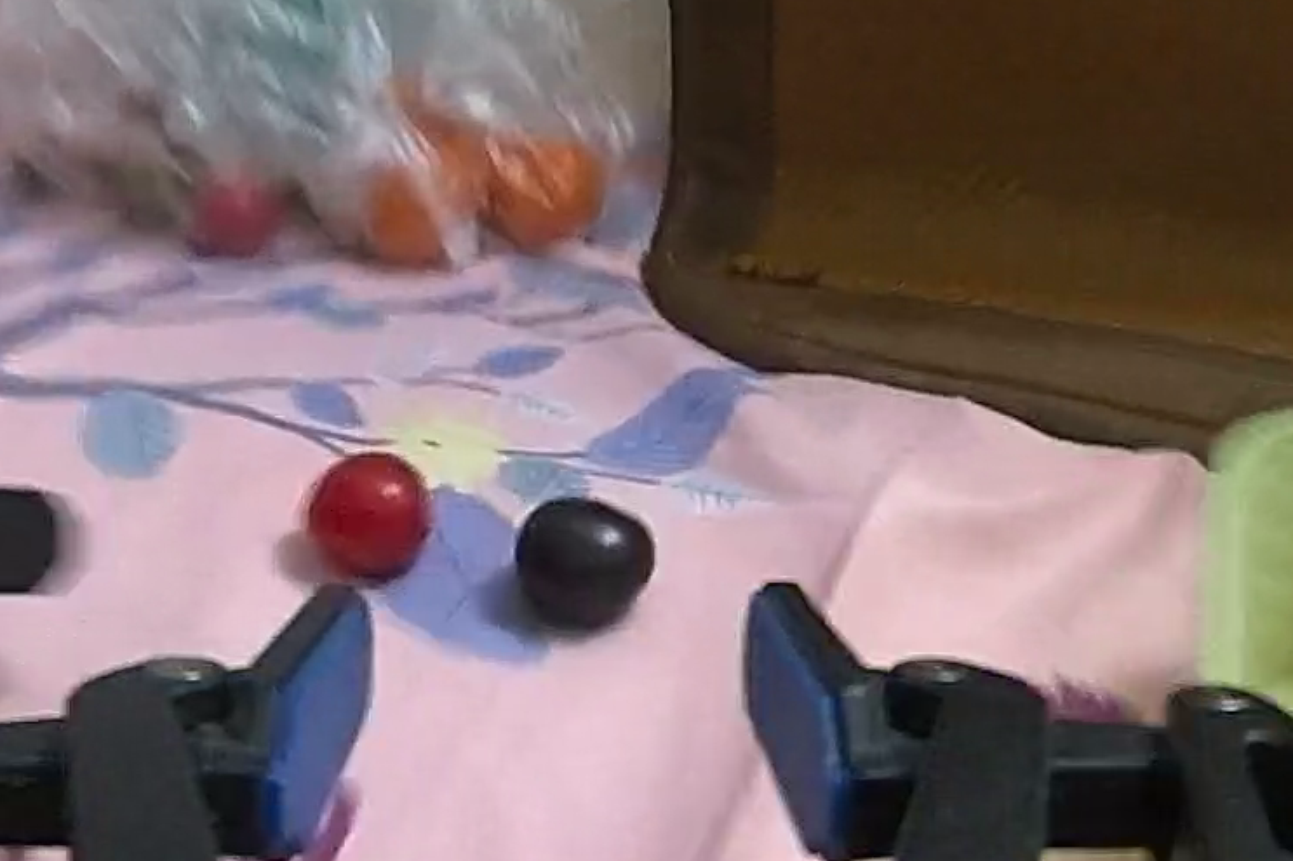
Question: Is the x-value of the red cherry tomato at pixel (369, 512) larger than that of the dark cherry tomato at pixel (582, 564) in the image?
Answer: no

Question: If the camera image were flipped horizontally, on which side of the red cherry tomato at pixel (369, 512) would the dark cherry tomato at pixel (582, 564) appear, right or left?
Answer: left

